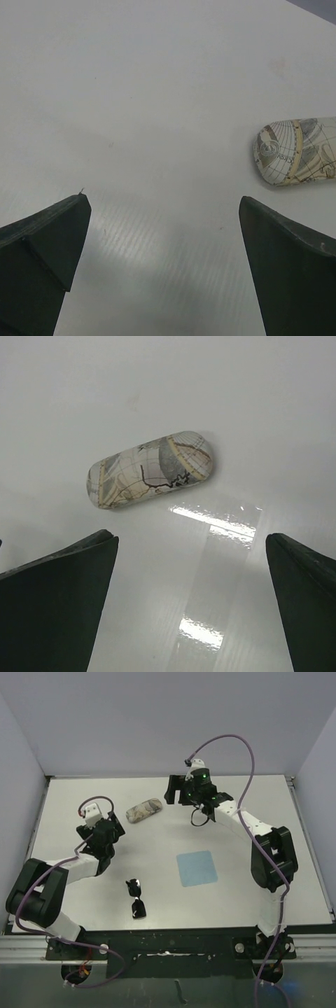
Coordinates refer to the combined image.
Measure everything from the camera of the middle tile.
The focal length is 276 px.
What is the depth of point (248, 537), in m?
0.290
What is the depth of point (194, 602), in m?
0.298
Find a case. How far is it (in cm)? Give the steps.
Location: (150, 469)
Endpoints: (141, 444), (156, 496)
Size in the image = √((156 - 141)² + (496 - 444)²) = 54 px
Actual size ≈ 6.1 cm
Depth = focal length × actual size / size in the image = 276 × 6.1 / 54 = 31.2 cm
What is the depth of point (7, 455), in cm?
43.3
